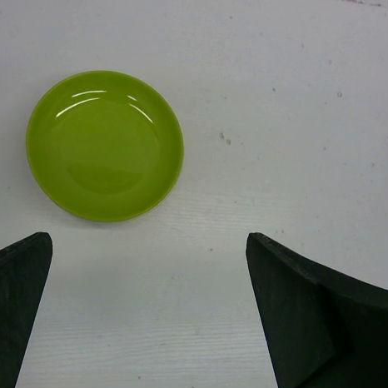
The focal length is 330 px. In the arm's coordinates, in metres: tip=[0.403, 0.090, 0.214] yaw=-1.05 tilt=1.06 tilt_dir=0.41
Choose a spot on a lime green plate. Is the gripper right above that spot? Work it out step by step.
Lime green plate: pixel (106, 146)
Going straight down, the gripper lands at: (119, 251)
Error right in the image ≈ -0.017 m
Error up in the image ≈ 0.111 m
Image right, in the arm's axes = (cos(yaw), sin(yaw)) = (cos(-1.05), sin(-1.05)) = (0.498, -0.867)
Image up, in the arm's axes = (-sin(yaw), cos(yaw)) = (0.867, 0.498)
Move = error right * image right + error up * image up = -0.017 * (0.498, -0.867) + 0.111 * (0.867, 0.498) = (0.088, 0.070) m
Goal = tip + move = (0.403, 0.090) + (0.088, 0.070) = (0.491, 0.160) m
Length of the move = sqrt(0.088^2 + 0.070^2) = 0.112 m
Lined up (within 0.02 m)? 0.112 >= 0.02, so no
